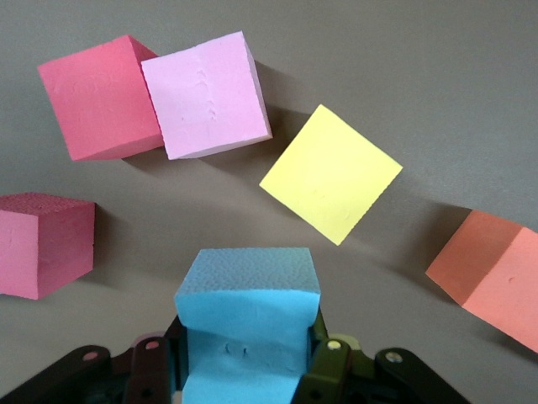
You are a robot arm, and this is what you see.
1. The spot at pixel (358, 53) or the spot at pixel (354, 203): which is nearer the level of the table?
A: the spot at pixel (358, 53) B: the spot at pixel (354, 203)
A
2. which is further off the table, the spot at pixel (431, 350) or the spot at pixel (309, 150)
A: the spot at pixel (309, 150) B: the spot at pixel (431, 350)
A
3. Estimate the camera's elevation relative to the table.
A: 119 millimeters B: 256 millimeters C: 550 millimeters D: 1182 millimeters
B
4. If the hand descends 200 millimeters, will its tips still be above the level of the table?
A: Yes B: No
B
